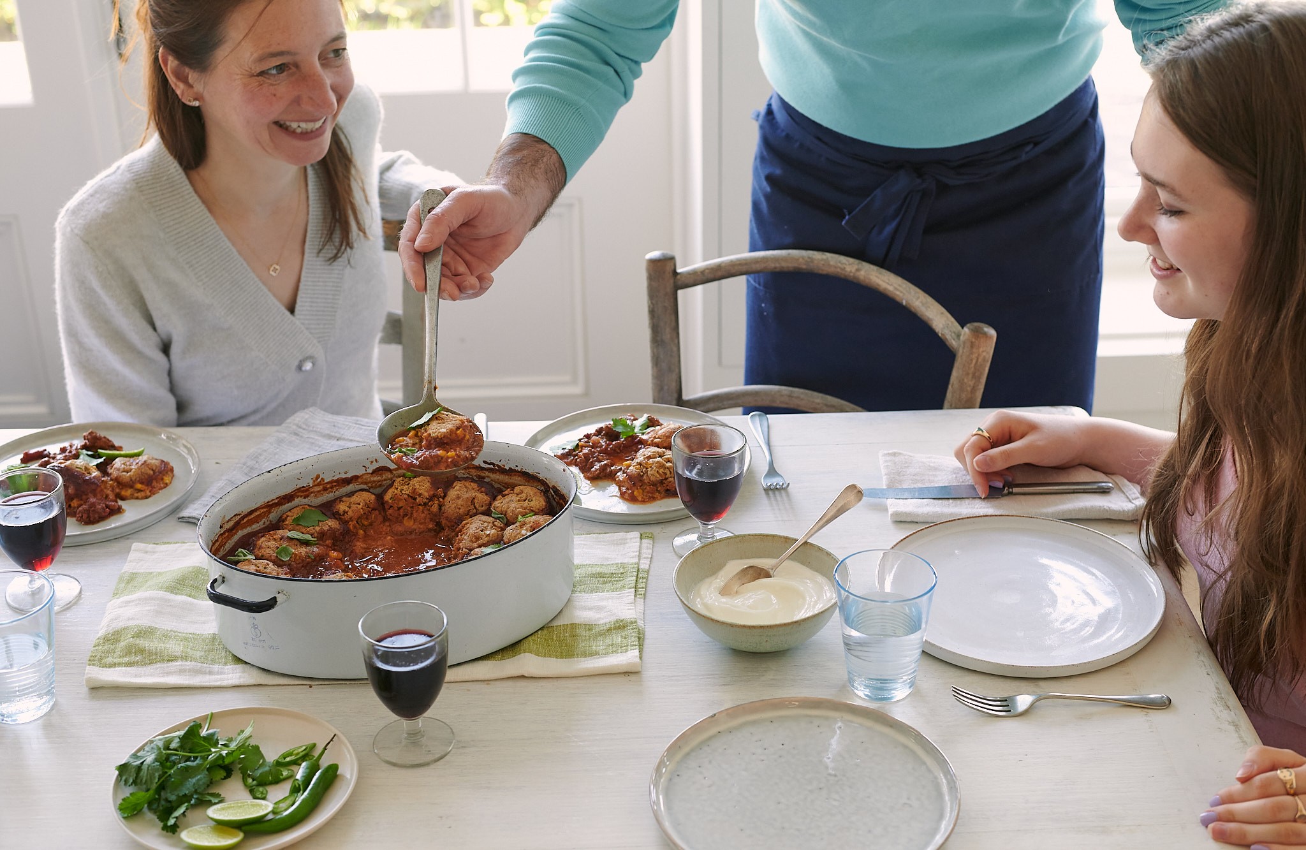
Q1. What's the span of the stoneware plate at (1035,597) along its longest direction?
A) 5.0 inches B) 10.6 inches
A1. B

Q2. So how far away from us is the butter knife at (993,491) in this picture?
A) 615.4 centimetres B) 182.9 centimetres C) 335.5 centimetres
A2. B

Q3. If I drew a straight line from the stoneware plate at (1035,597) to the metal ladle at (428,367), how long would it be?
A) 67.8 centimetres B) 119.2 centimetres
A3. A

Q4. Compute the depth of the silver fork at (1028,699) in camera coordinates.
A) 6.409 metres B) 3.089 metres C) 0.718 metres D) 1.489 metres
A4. D

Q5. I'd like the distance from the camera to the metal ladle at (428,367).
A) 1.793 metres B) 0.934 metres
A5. A

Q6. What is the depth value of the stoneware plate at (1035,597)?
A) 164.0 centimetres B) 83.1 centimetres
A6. A

